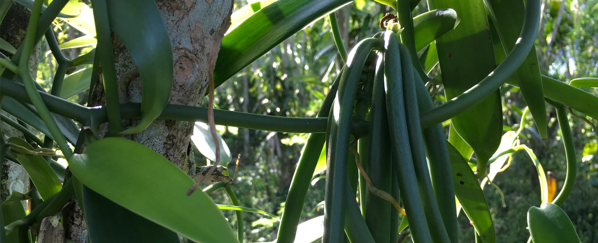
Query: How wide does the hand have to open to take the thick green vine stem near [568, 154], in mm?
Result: It measures about 7 millimetres.
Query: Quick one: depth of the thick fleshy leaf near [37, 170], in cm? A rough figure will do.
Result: 37 centimetres or so.
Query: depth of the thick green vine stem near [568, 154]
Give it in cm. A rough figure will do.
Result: The camera is 43 centimetres from the thick green vine stem near [568, 154].
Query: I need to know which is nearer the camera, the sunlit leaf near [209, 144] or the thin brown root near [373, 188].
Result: It's the thin brown root.
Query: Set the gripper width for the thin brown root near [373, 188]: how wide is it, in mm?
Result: Just about 4 millimetres.
